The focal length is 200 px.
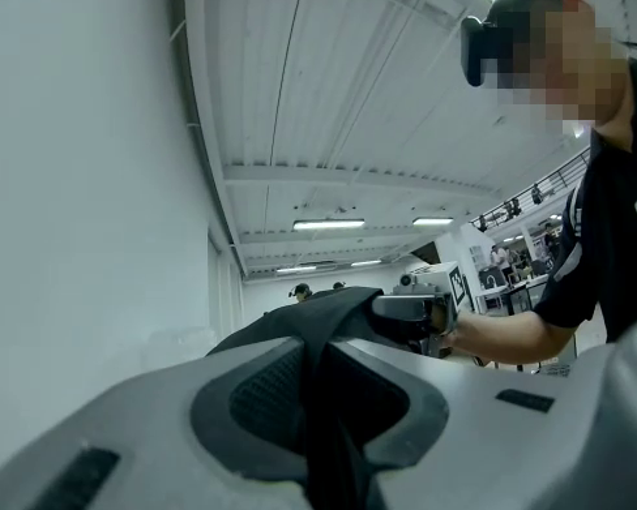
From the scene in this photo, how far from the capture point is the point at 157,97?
1.995ft

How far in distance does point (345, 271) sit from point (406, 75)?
4.125 metres

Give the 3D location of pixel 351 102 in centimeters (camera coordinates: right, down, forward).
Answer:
(28.7, -127.0, 137.6)

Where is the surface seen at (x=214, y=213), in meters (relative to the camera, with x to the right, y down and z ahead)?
(-1.254, -0.500, 2.180)

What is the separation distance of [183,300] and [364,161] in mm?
2204

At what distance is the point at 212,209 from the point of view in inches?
81.12

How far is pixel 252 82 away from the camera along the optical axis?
3.496 feet

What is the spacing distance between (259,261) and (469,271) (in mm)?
4961

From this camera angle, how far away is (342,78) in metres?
1.161

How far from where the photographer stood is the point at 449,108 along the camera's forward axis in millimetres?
1467

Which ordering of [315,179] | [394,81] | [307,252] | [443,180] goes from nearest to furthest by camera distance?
[394,81] → [315,179] → [443,180] → [307,252]

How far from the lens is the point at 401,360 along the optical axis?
3.06 inches

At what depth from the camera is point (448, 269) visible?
0.878ft

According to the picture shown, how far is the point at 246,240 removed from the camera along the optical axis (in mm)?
3389

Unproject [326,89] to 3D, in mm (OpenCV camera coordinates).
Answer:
(74, -1270, 1232)

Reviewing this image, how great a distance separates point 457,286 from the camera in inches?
10.76

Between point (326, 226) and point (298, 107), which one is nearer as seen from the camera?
point (298, 107)

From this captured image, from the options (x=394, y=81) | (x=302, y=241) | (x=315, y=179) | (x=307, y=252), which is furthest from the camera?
(x=307, y=252)

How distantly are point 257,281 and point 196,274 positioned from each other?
3157 millimetres

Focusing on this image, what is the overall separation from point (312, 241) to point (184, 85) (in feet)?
10.419

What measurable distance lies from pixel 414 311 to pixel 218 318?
3127 millimetres

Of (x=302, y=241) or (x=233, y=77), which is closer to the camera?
(x=233, y=77)

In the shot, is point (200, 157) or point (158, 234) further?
point (200, 157)
